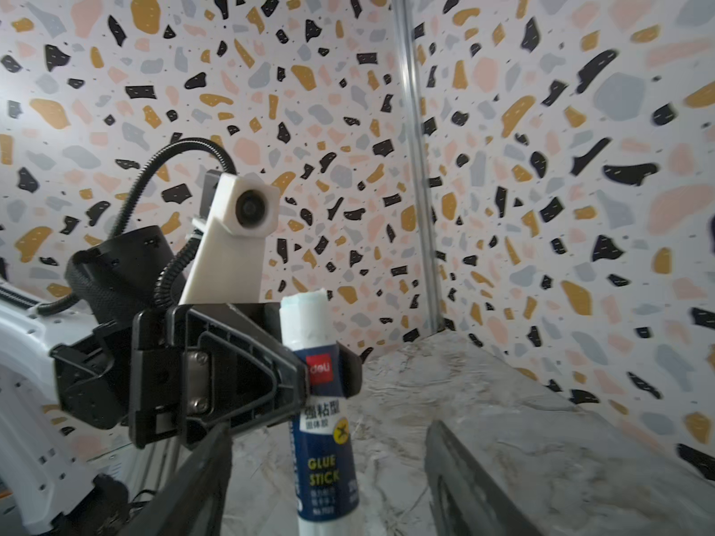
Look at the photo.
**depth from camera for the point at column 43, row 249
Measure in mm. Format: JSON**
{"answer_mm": 541}

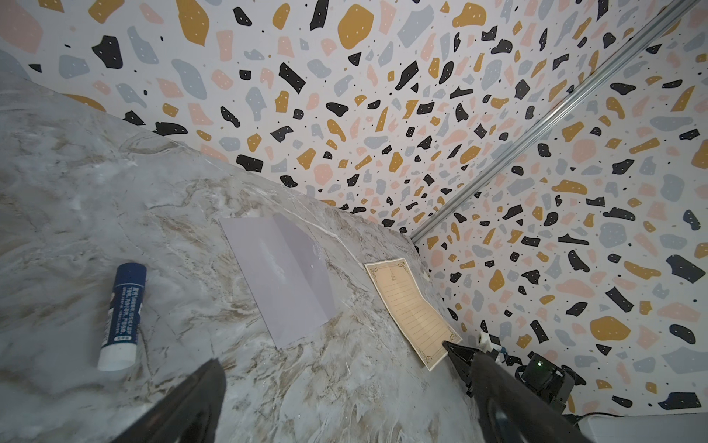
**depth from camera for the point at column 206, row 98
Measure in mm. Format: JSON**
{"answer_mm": 439}

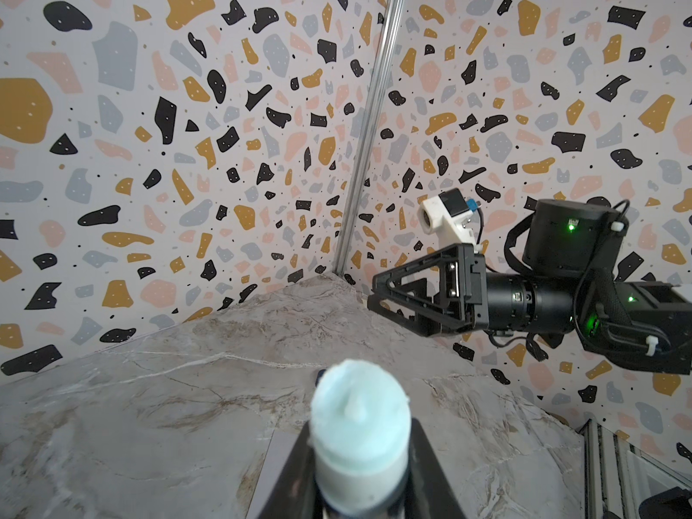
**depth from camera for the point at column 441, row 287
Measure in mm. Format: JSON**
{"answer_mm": 246}

